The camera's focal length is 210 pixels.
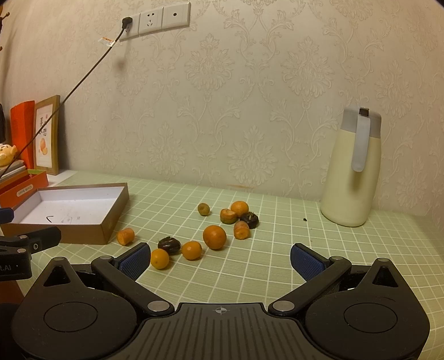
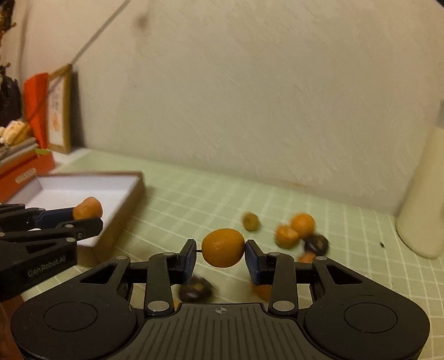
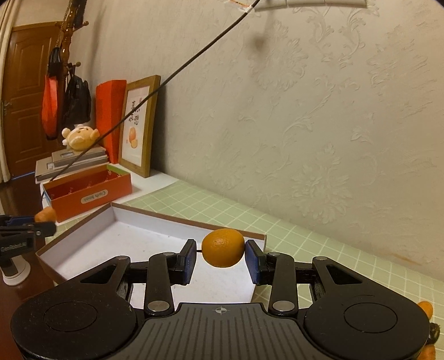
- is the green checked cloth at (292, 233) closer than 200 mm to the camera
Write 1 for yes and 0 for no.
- 0
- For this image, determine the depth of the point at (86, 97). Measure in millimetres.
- 1056 mm
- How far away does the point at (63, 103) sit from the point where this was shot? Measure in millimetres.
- 998 mm
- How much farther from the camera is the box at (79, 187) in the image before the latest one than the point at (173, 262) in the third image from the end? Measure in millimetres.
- 81 mm
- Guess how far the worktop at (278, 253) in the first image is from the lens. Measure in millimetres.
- 358 mm
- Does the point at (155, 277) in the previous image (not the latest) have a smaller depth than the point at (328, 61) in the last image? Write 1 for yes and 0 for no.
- 1
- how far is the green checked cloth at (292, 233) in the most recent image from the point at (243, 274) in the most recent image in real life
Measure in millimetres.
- 152 mm
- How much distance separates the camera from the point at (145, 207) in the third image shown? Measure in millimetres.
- 485 mm
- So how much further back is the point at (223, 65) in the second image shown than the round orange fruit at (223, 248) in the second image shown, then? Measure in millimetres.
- 278 mm
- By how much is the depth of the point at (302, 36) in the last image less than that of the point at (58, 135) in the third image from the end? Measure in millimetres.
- 419 mm
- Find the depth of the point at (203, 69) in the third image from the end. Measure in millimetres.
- 539 mm
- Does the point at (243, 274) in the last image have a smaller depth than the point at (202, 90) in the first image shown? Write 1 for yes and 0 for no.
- 1
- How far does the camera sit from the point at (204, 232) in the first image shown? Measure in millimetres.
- 367 mm
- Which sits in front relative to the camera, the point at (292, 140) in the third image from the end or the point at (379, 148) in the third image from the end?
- the point at (379, 148) in the third image from the end
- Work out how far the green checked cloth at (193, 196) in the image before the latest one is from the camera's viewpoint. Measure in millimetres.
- 403 mm
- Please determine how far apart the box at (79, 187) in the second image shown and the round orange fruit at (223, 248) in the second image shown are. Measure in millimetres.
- 434 mm
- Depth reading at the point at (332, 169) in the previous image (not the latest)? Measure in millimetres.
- 399 mm
